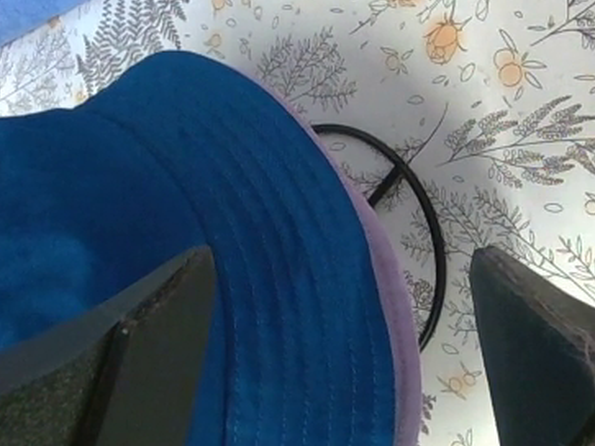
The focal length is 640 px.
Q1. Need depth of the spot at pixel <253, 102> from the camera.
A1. 9.4 in.

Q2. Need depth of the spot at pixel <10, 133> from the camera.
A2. 8.6 in.

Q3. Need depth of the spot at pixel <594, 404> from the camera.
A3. 3.0 in.

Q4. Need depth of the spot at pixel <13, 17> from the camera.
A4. 19.3 in.

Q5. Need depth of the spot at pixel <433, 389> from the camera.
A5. 12.7 in.

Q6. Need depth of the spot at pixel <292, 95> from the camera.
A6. 14.3 in.

